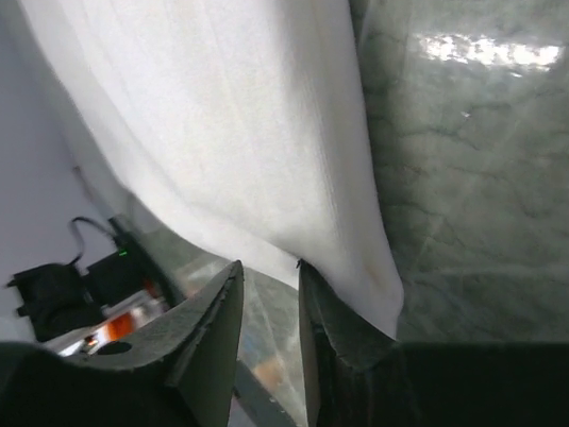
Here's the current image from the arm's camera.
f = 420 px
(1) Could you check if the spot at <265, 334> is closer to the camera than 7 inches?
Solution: no
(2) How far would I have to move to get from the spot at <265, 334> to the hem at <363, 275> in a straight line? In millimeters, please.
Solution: 154 millimeters
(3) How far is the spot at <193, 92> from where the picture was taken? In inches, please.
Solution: 5.3 inches
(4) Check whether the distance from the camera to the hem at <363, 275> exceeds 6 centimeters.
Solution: yes
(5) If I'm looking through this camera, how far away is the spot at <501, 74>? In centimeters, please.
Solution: 6.7 centimeters
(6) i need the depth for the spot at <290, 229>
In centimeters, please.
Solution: 12.8 centimeters
